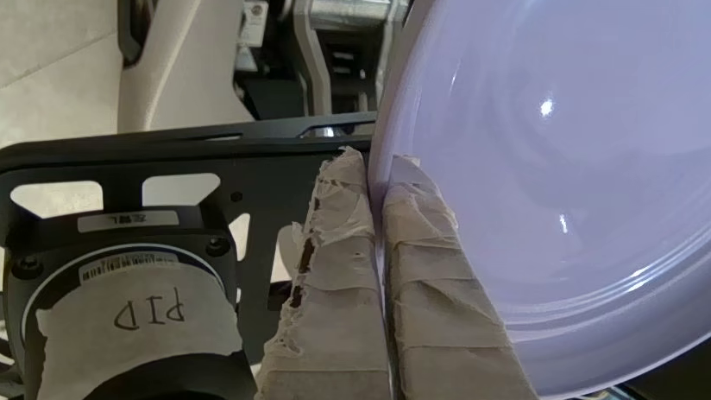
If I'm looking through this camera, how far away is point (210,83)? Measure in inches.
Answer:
approximately 27.4 inches
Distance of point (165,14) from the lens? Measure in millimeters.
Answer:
approximately 630 millimeters
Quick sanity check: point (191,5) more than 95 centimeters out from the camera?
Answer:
no
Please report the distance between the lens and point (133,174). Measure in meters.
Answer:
approximately 0.232 meters
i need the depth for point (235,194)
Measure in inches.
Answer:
approximately 10.3 inches
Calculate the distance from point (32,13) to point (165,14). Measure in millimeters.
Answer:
approximately 294 millimeters
